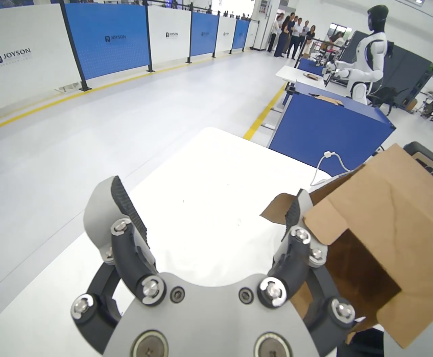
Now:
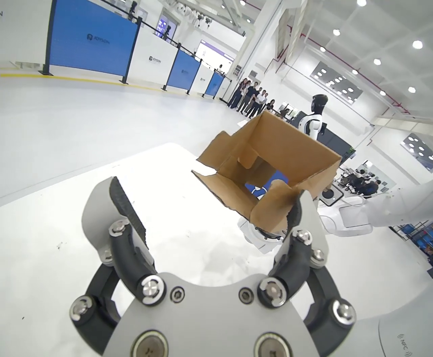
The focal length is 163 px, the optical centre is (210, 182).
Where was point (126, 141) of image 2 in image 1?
[168, 131]
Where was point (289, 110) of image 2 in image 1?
[340, 33]
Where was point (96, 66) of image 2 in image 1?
[123, 65]
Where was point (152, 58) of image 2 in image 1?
[169, 34]
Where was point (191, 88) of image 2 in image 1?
[215, 48]
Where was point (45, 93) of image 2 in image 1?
[92, 108]
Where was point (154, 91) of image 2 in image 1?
[180, 68]
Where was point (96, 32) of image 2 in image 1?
[111, 31]
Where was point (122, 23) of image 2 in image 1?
[130, 11]
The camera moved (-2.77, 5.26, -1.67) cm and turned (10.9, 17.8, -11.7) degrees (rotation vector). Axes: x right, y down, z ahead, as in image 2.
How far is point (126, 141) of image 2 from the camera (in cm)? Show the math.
Match in image 1: (168, 131)
Lens distortion: small
Corrected for the turn = (168, 131) rotated by (-10.9, -17.8, 11.7) degrees = (121, 146)
Parallax in x = 121 - 126 = -5 px, too small to triangulate
Depth by eye: about 179.4 cm
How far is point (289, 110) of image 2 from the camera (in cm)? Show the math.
Match in image 1: (340, 33)
Lens distortion: too large to triangulate
Depth by eye: about 700.6 cm
